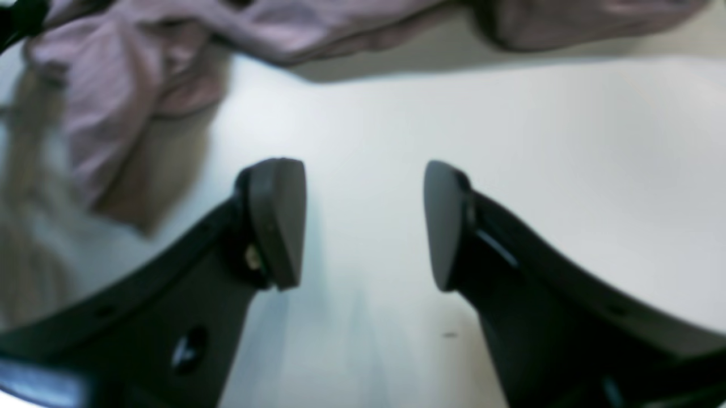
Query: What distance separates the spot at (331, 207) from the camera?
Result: Somewhere near 21.6cm.
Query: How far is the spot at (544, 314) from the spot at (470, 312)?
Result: Best guess: 14.2cm.
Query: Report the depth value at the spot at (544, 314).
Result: 6.1cm or so.
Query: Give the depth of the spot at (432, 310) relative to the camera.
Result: It's 19.6cm away.
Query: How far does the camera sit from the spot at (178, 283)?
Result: That's 6.3cm.
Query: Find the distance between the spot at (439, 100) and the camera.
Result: Its depth is about 21.7cm.
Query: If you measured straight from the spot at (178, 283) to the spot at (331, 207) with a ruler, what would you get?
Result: 15.4cm
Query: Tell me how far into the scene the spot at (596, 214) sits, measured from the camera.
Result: Somewhere near 19.1cm.
